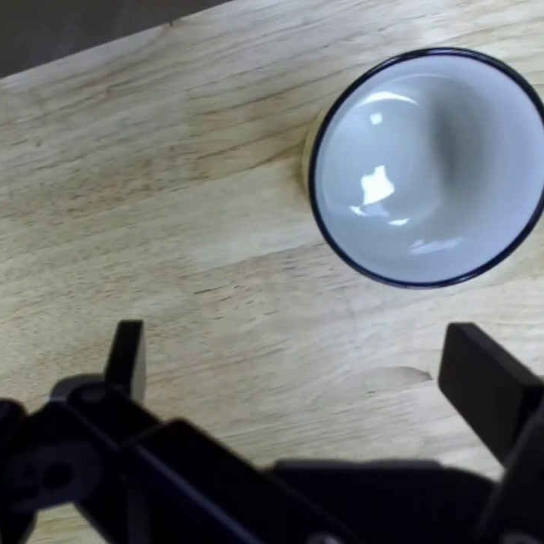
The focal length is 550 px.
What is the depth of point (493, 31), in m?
0.284
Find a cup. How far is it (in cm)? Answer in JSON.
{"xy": [431, 170], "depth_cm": 29.8}
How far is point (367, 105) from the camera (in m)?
0.293
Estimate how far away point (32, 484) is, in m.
0.112
